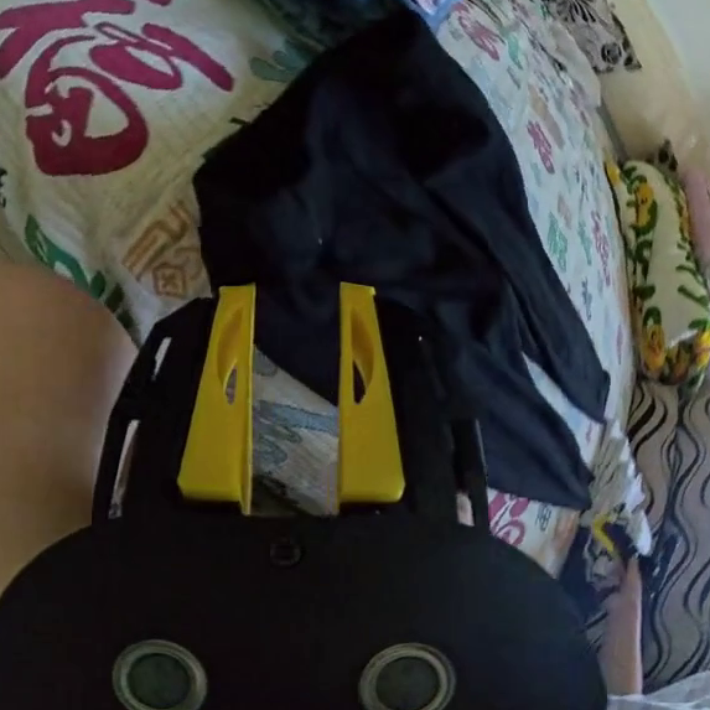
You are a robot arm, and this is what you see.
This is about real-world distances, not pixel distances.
Euclidean distance point 480,315 to point 288,87: 354 millimetres
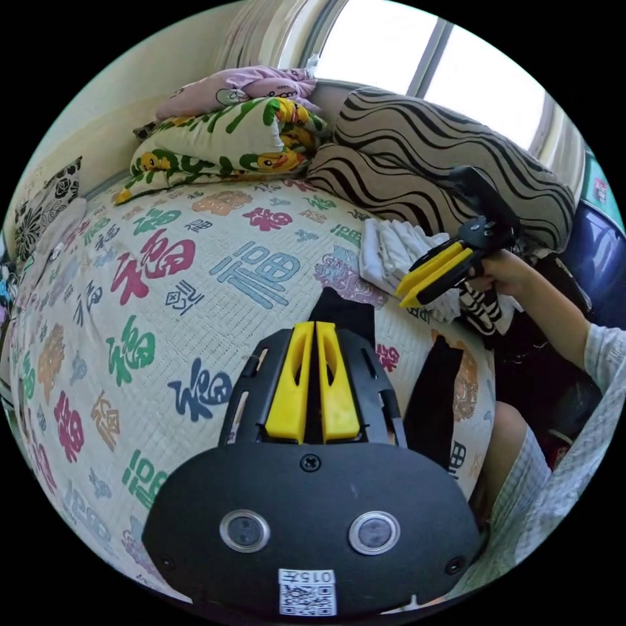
Euclidean distance point 174,351 to point 435,441: 489 millimetres
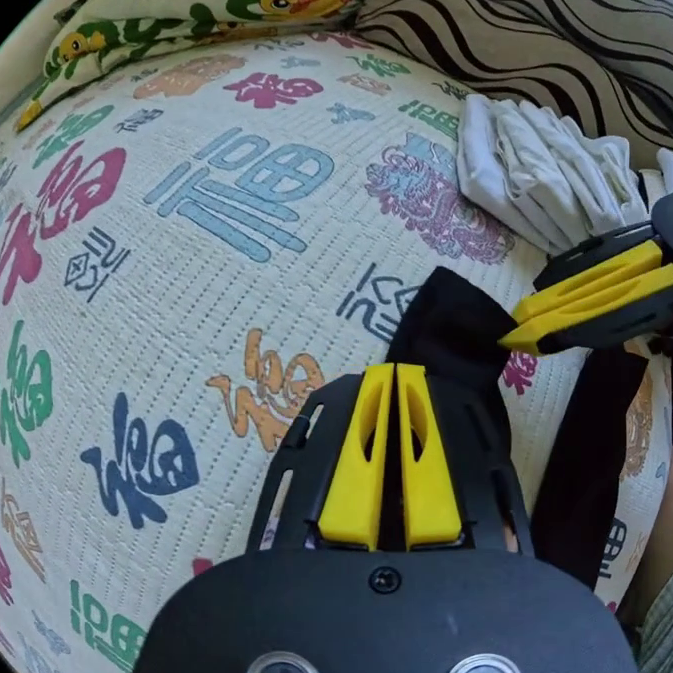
Euclidean distance point 150,269 to point 161,309: 43 millimetres
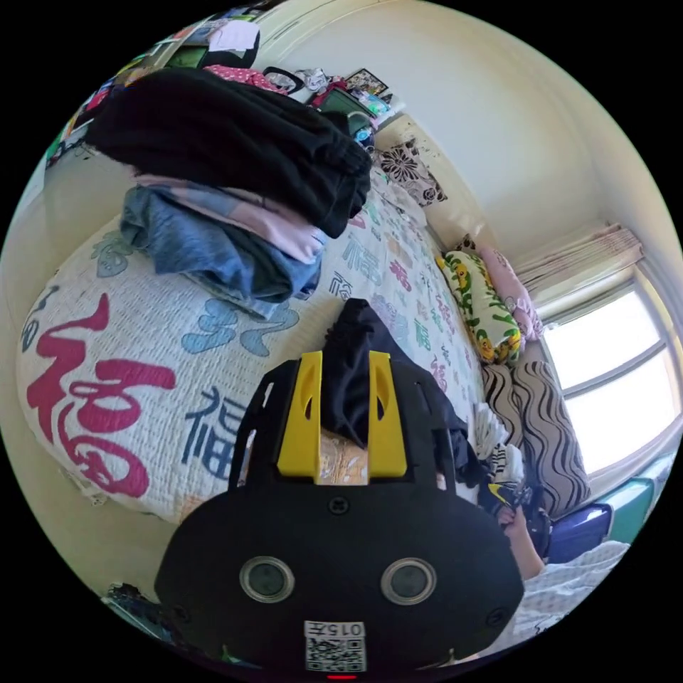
Euclidean distance point 292,252 to point 486,390: 1725 millimetres
